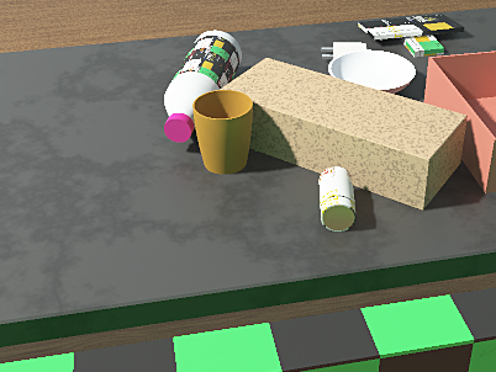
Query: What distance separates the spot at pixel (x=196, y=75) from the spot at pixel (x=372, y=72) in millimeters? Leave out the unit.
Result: 248
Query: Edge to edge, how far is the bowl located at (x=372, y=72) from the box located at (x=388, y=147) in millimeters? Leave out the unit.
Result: 47
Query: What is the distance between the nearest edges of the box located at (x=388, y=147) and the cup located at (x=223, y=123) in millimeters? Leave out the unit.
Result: 6
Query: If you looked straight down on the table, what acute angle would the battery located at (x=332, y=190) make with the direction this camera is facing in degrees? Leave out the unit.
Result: 4
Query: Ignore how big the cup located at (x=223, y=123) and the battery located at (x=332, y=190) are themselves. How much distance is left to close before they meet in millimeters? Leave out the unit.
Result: 86
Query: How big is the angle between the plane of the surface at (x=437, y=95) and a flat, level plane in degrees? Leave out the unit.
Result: 90
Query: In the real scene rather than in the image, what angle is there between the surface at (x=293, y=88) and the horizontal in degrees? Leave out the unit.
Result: 0
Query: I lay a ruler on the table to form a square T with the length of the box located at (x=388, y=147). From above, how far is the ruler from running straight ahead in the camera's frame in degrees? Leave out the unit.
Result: 35
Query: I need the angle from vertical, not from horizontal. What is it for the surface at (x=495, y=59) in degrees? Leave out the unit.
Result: 0
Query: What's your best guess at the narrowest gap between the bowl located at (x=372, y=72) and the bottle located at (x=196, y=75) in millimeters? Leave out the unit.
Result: 111
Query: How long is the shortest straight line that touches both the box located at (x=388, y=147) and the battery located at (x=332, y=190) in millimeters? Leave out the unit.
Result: 13
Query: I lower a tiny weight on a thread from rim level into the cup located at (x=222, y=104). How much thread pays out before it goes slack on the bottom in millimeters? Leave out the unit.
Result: 64
